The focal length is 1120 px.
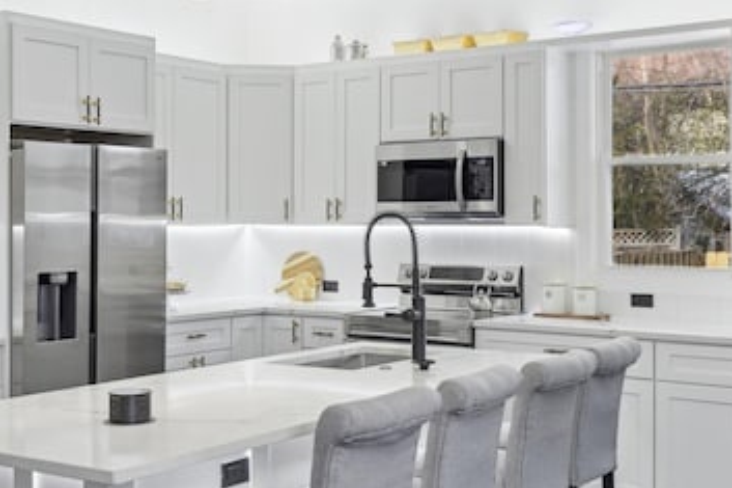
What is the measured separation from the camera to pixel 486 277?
6.42 metres

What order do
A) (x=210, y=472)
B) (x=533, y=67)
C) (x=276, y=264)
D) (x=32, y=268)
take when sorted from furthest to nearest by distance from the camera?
1. (x=276, y=264)
2. (x=533, y=67)
3. (x=32, y=268)
4. (x=210, y=472)

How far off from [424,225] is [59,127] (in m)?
2.36

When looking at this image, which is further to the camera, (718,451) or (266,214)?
(266,214)

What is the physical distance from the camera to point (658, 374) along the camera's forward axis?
535 cm

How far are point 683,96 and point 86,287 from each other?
3204mm

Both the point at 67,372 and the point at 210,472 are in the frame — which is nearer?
the point at 210,472

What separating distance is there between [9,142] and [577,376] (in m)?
2.84

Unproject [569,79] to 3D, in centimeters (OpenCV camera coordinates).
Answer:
(111, -90, 619)

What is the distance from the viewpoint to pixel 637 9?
19.8ft

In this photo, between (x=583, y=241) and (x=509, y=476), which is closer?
(x=509, y=476)

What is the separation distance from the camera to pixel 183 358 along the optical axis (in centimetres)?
609

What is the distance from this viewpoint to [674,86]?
595cm

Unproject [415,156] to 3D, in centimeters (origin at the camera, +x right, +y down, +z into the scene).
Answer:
(28, -50, 636)

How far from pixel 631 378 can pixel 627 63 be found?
1.76 metres

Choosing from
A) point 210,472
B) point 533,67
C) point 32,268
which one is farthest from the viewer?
point 533,67

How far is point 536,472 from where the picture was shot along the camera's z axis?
3523 mm

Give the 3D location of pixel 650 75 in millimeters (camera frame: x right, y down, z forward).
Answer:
(1504, -895, 6041)

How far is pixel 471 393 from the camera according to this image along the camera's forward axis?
3.03 metres

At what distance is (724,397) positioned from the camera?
517 centimetres

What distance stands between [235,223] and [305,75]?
1012 mm

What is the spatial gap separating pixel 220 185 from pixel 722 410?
10.1 ft

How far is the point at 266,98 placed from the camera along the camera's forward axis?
6818mm
